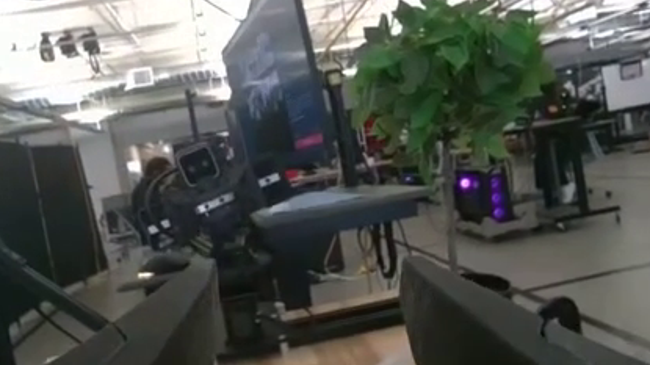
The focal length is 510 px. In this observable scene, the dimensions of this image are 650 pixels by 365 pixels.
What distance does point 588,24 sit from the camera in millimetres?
5306

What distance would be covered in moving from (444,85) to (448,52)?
0.034 meters

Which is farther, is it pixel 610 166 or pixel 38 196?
pixel 610 166

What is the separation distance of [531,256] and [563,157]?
1194 mm

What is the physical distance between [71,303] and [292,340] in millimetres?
330

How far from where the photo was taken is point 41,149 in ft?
13.581

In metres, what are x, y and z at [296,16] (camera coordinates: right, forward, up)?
(-0.068, 1.174, 0.380)

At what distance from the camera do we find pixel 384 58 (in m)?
0.538

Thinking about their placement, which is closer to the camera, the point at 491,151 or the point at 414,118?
the point at 414,118

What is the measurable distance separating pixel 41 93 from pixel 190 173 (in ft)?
14.809

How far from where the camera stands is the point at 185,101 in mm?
4764

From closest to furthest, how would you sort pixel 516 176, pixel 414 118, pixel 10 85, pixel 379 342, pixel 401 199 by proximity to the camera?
pixel 414 118
pixel 379 342
pixel 401 199
pixel 10 85
pixel 516 176

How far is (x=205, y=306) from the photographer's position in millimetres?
85

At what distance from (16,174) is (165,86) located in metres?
1.550

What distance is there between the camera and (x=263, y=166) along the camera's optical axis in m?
0.630

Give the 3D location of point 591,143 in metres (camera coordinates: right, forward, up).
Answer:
(2.964, 6.120, 0.439)

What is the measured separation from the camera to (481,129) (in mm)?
569

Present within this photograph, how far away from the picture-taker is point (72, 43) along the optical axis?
172.69 inches

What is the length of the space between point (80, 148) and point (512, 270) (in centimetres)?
379.4

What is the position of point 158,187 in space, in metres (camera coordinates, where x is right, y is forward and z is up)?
(-0.206, 0.612, -0.006)

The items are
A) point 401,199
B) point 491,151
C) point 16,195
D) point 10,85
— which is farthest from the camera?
point 10,85

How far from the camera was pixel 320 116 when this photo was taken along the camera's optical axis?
1131 mm

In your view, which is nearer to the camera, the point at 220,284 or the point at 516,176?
the point at 220,284
